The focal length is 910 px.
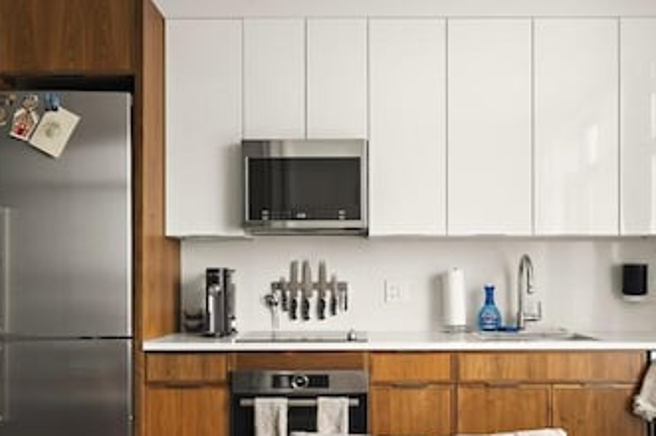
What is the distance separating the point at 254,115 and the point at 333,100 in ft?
1.32

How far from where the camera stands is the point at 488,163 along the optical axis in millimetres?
4510

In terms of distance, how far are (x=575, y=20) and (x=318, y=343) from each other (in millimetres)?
2059

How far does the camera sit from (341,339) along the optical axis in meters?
4.34

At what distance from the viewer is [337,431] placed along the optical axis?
157 inches

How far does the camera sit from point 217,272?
4.48 m

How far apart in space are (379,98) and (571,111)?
0.96 meters

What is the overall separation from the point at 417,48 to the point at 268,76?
0.75 metres

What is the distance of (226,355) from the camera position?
4151 mm

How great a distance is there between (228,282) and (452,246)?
1196 mm

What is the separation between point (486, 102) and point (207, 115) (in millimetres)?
1394

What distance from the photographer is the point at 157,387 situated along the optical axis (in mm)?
4150

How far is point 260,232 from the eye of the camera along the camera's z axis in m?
4.58

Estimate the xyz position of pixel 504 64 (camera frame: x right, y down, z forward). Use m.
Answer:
(0.89, -0.77, 4.54)

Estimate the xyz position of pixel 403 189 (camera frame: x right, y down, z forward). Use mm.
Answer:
(379, -143, 4539)

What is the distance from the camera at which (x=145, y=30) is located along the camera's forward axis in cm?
428

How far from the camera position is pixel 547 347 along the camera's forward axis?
13.2 feet

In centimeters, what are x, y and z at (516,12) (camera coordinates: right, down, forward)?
(95, -103, 455)
